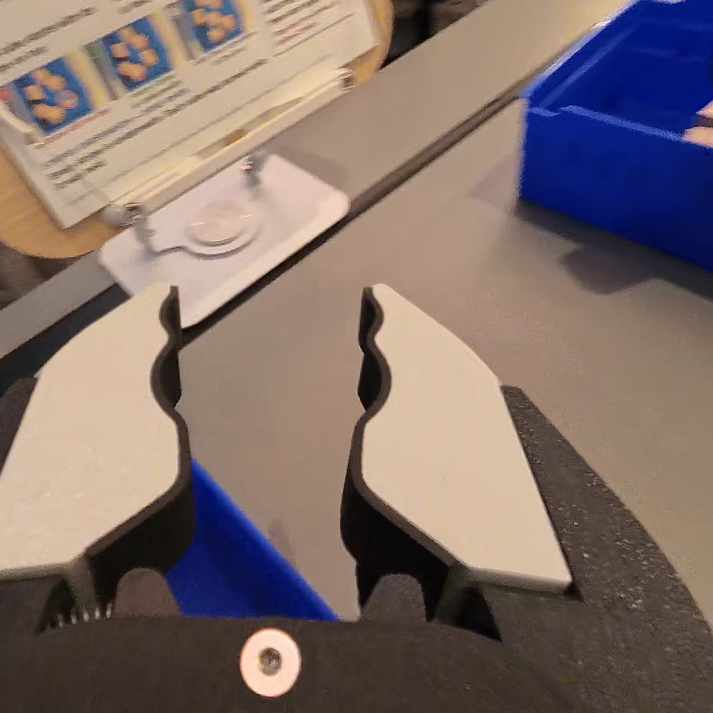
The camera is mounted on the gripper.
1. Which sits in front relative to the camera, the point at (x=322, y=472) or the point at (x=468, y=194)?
the point at (x=322, y=472)
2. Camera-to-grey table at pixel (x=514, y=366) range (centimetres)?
about 38.0 centimeters
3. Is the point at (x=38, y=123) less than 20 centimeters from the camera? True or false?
false
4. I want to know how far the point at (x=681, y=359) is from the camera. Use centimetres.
about 38.0 centimeters
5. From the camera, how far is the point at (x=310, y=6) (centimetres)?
about 33.0 centimeters
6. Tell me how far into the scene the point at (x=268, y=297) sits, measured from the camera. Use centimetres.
about 42.7 centimeters
